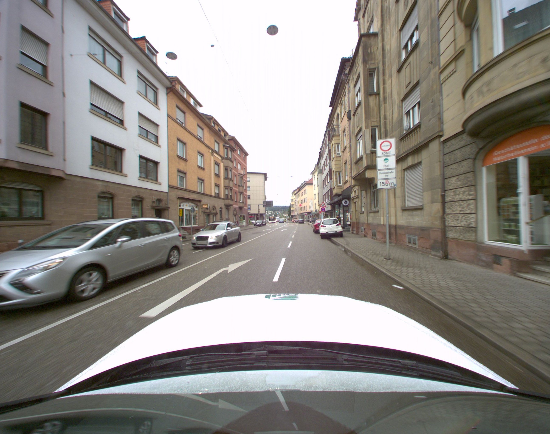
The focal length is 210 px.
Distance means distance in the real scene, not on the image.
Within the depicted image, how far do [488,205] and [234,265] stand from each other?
24.8ft

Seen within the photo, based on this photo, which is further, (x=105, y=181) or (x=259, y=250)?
(x=105, y=181)

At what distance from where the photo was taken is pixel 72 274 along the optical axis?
377 cm

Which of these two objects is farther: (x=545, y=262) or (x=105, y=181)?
(x=105, y=181)

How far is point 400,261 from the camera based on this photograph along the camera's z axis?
21.5 ft

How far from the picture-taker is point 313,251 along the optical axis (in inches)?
382

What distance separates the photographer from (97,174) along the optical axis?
1245 centimetres

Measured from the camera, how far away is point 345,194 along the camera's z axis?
2119 centimetres

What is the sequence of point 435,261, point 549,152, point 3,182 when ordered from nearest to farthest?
1. point 549,152
2. point 435,261
3. point 3,182

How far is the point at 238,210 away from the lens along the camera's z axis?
40.2m

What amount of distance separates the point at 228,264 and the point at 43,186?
10574 millimetres

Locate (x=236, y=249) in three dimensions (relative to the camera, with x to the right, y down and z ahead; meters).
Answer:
(-2.19, 1.71, 10.69)

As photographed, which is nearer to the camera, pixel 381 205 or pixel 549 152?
pixel 549 152

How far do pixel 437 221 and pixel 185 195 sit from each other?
21.7 meters

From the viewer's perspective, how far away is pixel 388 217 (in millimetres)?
10804

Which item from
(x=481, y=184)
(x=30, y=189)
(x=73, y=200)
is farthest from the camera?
(x=73, y=200)

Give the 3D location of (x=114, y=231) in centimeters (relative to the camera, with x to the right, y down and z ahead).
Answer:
(-403, 39, 505)

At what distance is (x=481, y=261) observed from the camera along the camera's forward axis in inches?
215

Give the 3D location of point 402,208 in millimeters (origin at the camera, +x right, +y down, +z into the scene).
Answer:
(5677, -337, 9446)

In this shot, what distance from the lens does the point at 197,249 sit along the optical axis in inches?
430

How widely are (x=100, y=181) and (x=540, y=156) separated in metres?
18.7

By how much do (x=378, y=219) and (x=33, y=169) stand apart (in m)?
16.9

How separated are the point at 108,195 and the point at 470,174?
715 inches
